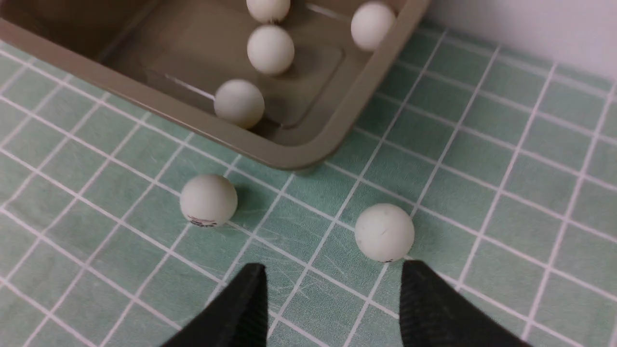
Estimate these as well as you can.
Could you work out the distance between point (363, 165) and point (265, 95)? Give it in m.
The vector from point (363, 165) to point (265, 95) has a length of 0.097 m.

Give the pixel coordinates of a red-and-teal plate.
This image doesn't seem to have a red-and-teal plate in it.

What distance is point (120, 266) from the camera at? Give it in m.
The distance between the lens and point (120, 266) is 0.302 m.

